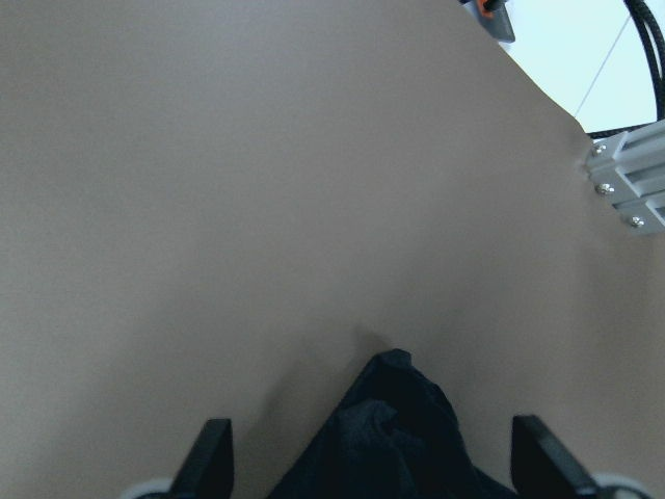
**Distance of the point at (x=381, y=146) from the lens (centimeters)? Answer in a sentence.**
Looking through the camera, the point at (x=381, y=146) is about 27.3 cm away.

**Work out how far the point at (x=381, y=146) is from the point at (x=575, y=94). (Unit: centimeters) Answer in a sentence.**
A string stretched from the point at (x=381, y=146) to the point at (x=575, y=94) would measure 26.8 cm.

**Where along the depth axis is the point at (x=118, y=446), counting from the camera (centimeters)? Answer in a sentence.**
The camera is separated from the point at (x=118, y=446) by 18.7 cm.

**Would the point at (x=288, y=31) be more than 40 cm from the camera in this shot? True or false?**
false

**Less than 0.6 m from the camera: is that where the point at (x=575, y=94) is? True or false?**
true

